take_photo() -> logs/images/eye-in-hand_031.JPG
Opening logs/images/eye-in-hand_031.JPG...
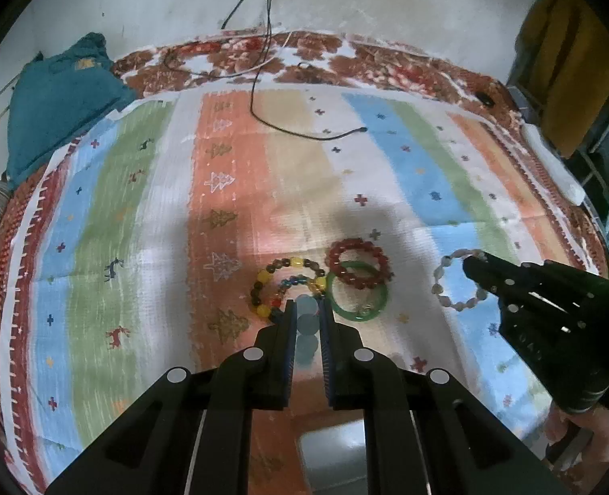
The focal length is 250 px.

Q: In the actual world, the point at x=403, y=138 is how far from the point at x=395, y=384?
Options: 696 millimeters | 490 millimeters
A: 490 millimeters
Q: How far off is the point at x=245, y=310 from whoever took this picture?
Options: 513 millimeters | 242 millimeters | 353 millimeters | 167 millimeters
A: 242 millimeters
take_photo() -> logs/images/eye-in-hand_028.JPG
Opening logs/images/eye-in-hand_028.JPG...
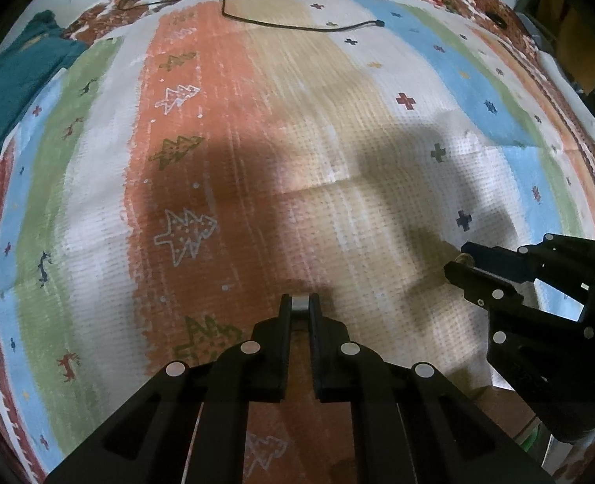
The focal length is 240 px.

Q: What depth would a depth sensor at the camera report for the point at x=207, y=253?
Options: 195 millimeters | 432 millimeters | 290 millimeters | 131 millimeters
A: 131 millimeters
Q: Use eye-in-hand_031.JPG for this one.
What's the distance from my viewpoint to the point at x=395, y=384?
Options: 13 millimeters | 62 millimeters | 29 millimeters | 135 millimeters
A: 62 millimeters
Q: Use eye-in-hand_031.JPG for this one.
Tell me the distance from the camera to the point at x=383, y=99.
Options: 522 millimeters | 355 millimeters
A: 522 millimeters
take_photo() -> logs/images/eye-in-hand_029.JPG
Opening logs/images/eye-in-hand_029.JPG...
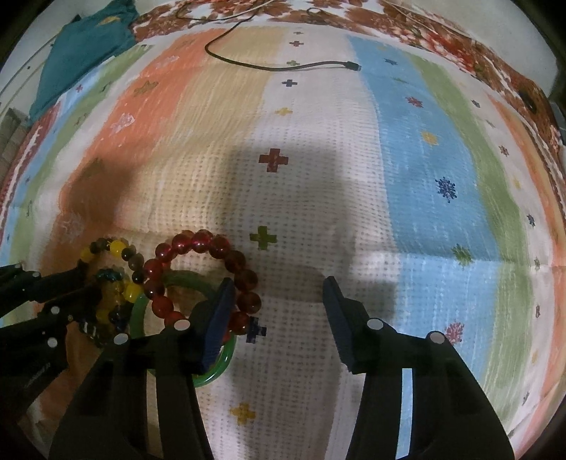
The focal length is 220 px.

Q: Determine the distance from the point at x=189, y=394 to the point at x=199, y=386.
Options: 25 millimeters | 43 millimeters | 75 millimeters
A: 75 millimeters
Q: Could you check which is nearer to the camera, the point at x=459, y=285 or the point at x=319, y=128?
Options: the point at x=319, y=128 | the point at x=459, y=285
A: the point at x=459, y=285
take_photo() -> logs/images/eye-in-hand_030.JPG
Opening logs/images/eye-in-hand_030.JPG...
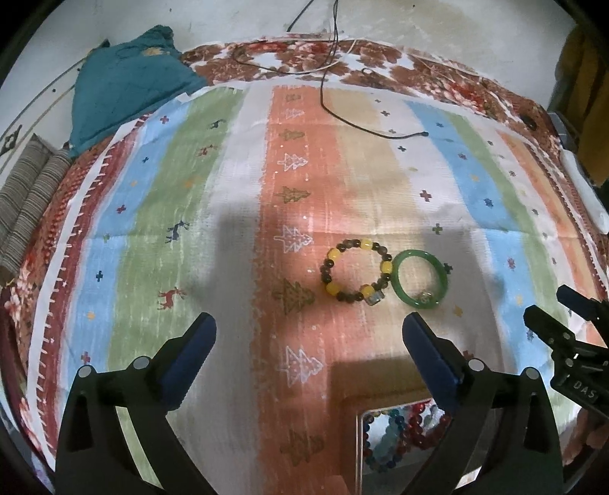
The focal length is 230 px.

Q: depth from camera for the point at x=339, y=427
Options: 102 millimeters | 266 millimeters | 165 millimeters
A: 165 millimeters
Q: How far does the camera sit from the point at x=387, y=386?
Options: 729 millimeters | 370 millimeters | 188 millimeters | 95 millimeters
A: 188 millimeters
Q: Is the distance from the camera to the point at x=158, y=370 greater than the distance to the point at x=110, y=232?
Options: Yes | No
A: No
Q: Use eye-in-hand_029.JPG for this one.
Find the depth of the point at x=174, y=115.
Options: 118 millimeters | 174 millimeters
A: 174 millimeters
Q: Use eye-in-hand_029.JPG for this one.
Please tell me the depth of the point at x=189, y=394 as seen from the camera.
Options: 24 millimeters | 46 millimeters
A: 46 millimeters
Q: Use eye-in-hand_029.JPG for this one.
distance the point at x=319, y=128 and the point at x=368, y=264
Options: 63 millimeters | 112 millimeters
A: 112 millimeters
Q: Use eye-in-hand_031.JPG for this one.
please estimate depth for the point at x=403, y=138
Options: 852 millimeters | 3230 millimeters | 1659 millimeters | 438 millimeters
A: 438 millimeters
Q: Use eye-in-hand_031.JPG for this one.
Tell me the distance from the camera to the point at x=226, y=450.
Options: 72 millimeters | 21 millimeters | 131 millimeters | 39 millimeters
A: 39 millimeters
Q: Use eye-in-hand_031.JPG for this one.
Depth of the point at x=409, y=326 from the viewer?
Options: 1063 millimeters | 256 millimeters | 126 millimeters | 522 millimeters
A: 256 millimeters
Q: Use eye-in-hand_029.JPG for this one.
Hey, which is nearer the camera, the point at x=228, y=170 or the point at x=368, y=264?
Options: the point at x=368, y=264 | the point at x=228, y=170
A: the point at x=368, y=264
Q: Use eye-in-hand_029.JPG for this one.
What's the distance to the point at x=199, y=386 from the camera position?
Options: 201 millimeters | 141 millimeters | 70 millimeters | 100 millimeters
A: 100 millimeters
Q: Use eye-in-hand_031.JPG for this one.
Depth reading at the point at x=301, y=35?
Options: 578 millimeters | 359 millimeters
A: 578 millimeters
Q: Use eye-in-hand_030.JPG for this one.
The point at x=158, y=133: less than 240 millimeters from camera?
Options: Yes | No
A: No
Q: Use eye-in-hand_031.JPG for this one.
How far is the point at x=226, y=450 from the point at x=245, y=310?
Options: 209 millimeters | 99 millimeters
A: 209 millimeters
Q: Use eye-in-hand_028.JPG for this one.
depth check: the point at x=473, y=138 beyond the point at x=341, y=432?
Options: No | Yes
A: Yes
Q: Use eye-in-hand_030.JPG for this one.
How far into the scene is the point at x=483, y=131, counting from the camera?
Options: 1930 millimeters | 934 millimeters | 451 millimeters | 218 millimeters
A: 451 millimeters
